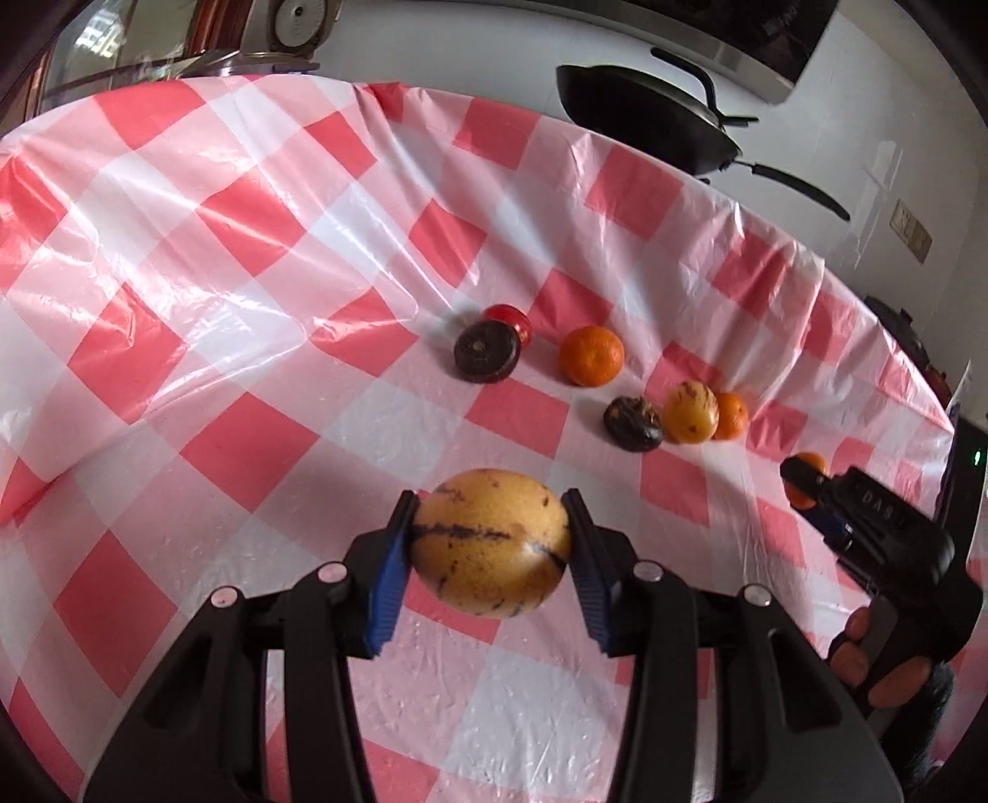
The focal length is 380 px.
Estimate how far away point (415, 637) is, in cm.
12.2
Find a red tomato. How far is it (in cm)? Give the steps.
Location: (513, 319)
Endpoints: (491, 305), (531, 336)
Span in the image = √((531 - 491)² + (336 - 305)²) = 51 px
True span ≈ 3.5 cm
Depth = focal length · true span / span in the image = 380 · 3.5 / 51 = 26.1 cm
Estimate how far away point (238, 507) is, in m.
0.13
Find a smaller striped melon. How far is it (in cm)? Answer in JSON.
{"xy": [690, 412], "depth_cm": 24.0}
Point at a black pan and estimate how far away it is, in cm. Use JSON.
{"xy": [649, 121], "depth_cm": 35.6}
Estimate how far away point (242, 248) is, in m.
0.16
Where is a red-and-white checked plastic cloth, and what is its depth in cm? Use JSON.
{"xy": [247, 445], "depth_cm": 15.8}
